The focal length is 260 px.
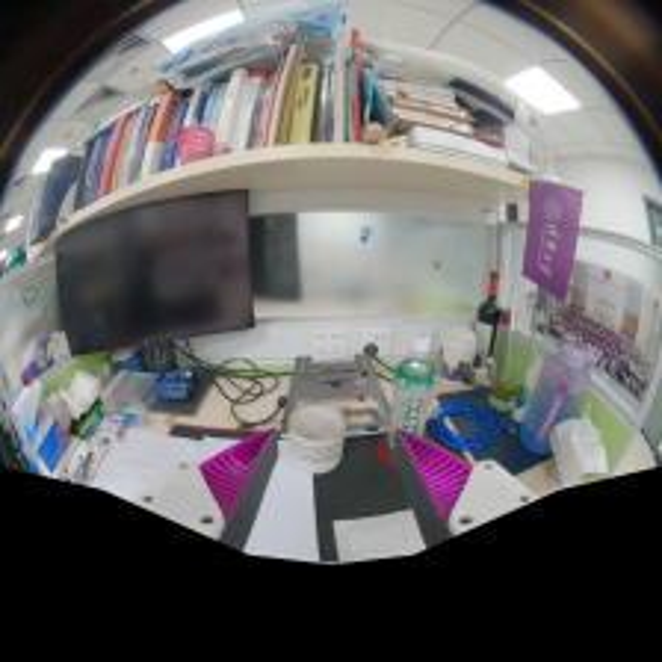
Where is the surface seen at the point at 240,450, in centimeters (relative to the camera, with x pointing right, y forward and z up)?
(-4.8, 12.0, -6.4)

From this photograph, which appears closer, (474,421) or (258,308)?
(474,421)

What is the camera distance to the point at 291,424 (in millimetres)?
380

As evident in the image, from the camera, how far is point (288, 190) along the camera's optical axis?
1.748 ft

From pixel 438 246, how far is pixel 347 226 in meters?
0.242

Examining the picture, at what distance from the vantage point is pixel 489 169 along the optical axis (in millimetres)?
304

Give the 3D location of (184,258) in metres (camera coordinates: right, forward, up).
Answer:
(-0.315, 0.475, 0.153)

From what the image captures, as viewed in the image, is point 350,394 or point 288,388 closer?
point 350,394

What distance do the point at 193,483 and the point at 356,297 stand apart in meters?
0.598

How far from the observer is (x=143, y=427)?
0.432m

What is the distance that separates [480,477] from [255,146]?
1.631 ft

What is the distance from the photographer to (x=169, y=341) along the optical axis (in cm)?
52.2

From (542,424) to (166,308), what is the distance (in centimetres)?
79.0

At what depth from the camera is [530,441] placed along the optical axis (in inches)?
13.17

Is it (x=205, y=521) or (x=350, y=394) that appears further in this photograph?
(x=350, y=394)

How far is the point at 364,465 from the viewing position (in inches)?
15.15

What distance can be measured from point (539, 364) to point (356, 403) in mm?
407

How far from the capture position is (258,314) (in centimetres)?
65.4

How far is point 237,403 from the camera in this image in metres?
0.551

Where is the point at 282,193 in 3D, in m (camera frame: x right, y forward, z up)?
(-0.115, 0.535, 0.317)

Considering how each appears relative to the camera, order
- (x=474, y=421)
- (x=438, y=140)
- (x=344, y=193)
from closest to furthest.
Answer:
(x=438, y=140) → (x=474, y=421) → (x=344, y=193)

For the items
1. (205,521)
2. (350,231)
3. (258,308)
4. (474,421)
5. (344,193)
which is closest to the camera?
(205,521)

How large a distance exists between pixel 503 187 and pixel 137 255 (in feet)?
2.499
